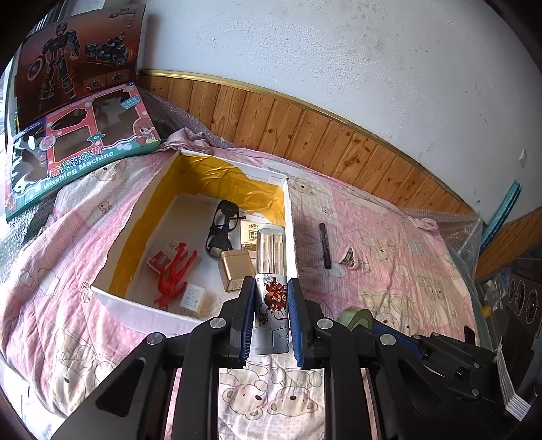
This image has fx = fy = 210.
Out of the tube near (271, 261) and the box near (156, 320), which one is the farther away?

The box is deeper.

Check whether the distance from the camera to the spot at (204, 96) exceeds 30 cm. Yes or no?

yes

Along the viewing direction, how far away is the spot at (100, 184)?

Approximately 33.8 cm.

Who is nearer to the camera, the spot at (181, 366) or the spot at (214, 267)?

the spot at (181, 366)

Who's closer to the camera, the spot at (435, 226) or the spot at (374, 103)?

I'd say the spot at (374, 103).

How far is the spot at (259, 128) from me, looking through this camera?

Maybe 61.8 cm.

